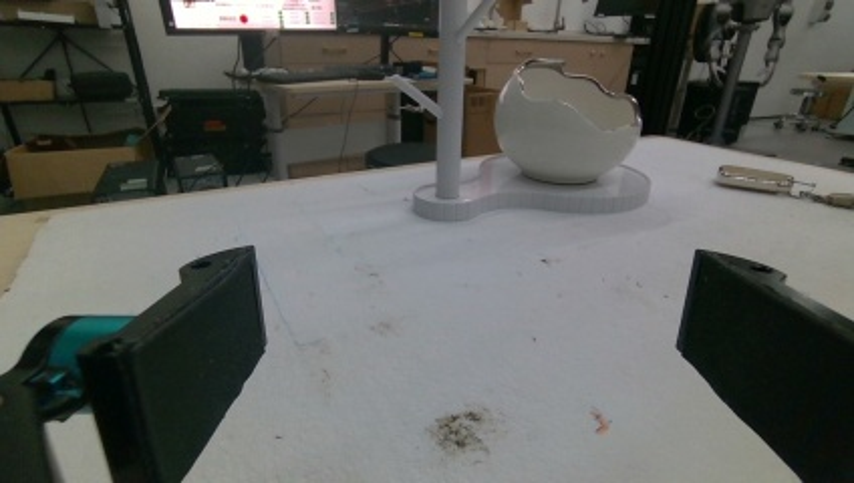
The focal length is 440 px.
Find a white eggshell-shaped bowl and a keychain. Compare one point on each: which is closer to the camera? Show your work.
White eggshell-shaped bowl: at (566, 125), depth ≈ 36.4 cm
Keychain: at (740, 176), depth ≈ 46.3 cm
Depths: 36.4 < 46.3
Closer: white eggshell-shaped bowl
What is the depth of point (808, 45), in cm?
381.5
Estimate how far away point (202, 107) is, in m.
2.22
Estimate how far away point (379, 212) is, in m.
0.37
